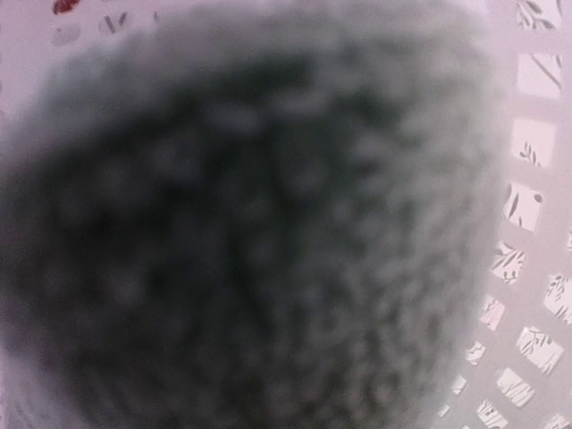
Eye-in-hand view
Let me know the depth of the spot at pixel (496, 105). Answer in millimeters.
83 mm.

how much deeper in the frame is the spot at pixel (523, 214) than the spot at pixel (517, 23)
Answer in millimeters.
29 mm.

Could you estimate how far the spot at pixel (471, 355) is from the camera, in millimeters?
127 mm.

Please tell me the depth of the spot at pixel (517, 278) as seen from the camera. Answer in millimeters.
111 mm.

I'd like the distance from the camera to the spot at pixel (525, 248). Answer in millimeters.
105 mm.

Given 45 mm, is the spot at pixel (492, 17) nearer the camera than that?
Nope.

